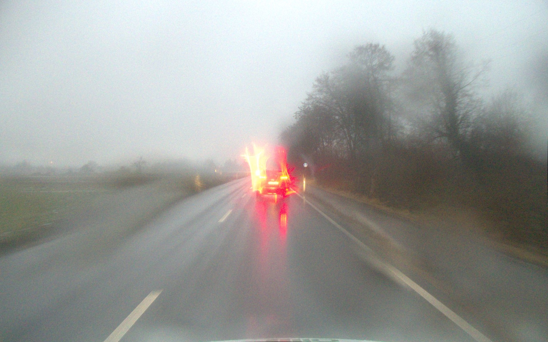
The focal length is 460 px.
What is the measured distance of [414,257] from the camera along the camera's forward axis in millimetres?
9300

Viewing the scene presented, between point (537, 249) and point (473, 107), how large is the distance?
22.2 metres

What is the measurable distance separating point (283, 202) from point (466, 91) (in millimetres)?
17500

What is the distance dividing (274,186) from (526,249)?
13.6 meters

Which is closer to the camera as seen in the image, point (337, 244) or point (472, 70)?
point (337, 244)

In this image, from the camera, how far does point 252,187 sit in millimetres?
22969

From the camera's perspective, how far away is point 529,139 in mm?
40494

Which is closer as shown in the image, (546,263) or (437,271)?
(437,271)

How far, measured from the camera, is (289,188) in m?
23.0

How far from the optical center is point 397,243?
10.9m

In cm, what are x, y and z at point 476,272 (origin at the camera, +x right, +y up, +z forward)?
(347, -175, 807)

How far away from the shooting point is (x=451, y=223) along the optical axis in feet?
52.0

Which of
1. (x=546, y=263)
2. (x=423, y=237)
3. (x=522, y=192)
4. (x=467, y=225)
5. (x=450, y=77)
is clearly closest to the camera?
(x=546, y=263)

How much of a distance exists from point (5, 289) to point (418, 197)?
19.0m

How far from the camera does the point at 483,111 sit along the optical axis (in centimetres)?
3240

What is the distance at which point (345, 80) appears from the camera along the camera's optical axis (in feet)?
157

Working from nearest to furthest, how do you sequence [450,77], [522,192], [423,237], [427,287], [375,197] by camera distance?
[427,287] → [423,237] → [522,192] → [375,197] → [450,77]

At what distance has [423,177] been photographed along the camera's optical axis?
76.4ft

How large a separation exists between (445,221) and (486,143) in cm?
1812

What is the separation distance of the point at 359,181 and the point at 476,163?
328 inches

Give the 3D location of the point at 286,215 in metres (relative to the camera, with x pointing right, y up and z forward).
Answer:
(0.41, -2.26, 22.99)

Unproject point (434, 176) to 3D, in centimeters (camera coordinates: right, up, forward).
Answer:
(787, -41, 2324)

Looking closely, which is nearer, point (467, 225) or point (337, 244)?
point (337, 244)
